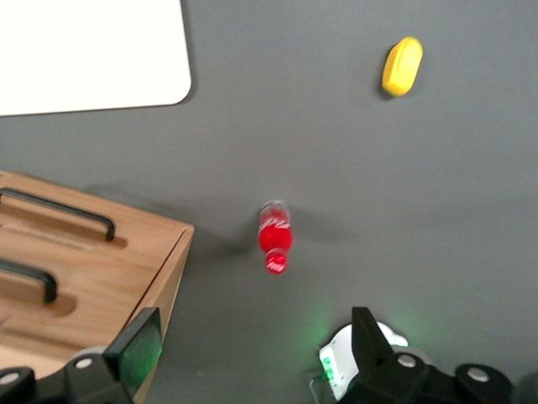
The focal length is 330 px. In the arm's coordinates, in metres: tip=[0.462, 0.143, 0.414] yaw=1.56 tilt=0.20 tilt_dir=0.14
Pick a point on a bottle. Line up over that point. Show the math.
Bottle: pixel (275, 236)
Where the gripper would land: (259, 153)
Offset right in the image: about 0.020 m
Offset up in the image: about -0.097 m
Image right, in the arm's axes = (cos(yaw), sin(yaw)) = (cos(1.56), sin(1.56)) = (0.011, 1.000)
Image up, in the arm's axes = (-sin(yaw), cos(yaw)) = (-1.000, 0.011)
Move = offset right * image right + offset up * image up = 0.020 * (0.011, 1.000) + (-0.097) * (-1.000, 0.011) = (0.097, 0.019) m
Goal = tip + move = (0.462, 0.143) + (0.097, 0.019) = (0.559, 0.162) m
Distance to move = sqrt(0.097^2 + 0.019^2) = 0.099 m
Lined up to begin with (within 0.02 m)? 0.099 >= 0.02, so no
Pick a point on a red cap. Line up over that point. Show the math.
Red cap: pixel (275, 258)
Where the gripper would land: (259, 153)
Offset right in the image: about 0.018 m
Offset up in the image: about -0.106 m
Image right, in the arm's axes = (cos(yaw), sin(yaw)) = (cos(1.56), sin(1.56)) = (0.011, 1.000)
Image up, in the arm's axes = (-sin(yaw), cos(yaw)) = (-1.000, 0.011)
Move = offset right * image right + offset up * image up = 0.018 * (0.011, 1.000) + (-0.106) * (-1.000, 0.011) = (0.106, 0.017) m
Goal = tip + move = (0.462, 0.143) + (0.106, 0.017) = (0.568, 0.160) m
Distance to move = sqrt(0.106^2 + 0.017^2) = 0.107 m
Lined up to begin with (within 0.02 m)? 0.107 >= 0.02, so no
